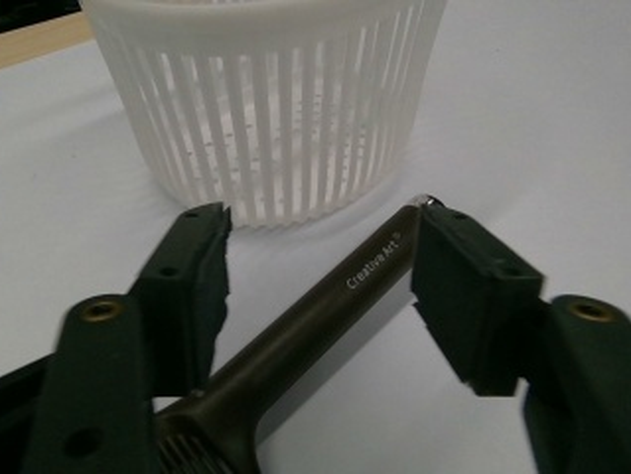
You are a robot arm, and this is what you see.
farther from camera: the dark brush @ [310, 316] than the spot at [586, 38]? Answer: no
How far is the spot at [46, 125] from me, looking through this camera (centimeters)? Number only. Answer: 21.7
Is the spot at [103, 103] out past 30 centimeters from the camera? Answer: no
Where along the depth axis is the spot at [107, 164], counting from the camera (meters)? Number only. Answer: 0.200
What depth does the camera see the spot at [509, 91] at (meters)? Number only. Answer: 0.256
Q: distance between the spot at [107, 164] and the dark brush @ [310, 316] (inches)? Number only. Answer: 5.2
